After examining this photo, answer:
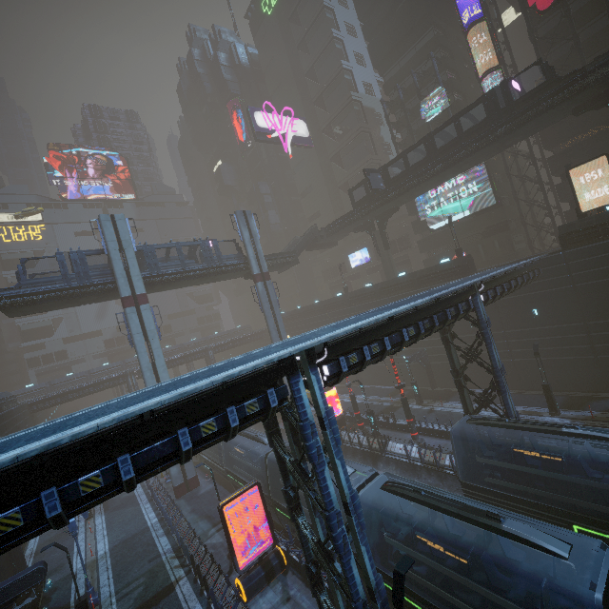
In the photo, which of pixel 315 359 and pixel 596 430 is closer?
pixel 315 359

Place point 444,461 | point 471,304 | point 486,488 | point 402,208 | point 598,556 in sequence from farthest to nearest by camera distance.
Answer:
point 402,208 → point 444,461 → point 471,304 → point 486,488 → point 598,556

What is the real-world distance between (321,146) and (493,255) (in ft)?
135

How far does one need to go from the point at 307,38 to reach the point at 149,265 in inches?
2321

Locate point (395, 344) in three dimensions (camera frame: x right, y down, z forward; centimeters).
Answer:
(407, 181, 1364)

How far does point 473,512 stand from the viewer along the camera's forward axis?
10070 millimetres

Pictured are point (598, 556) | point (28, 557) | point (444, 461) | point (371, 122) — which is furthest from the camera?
point (371, 122)

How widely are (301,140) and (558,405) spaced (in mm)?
60135

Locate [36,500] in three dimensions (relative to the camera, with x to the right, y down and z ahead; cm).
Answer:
(-536, 392, 610)

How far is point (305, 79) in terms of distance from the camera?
62062 mm

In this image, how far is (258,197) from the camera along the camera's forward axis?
78.4 metres

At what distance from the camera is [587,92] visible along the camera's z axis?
76.5 ft

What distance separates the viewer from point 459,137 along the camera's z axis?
96.6ft

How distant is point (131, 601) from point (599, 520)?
23755mm

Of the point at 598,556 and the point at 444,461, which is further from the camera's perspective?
the point at 444,461

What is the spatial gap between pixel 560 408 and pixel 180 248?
38.0 metres

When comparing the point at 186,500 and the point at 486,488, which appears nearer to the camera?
the point at 486,488

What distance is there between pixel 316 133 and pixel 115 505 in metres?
67.7

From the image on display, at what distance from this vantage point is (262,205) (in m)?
77.9

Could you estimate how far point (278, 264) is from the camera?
134 feet

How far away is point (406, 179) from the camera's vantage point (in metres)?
34.1

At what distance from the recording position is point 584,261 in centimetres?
2392

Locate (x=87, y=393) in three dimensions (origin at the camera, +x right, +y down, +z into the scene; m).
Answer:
(-33.36, 13.65, 46.72)
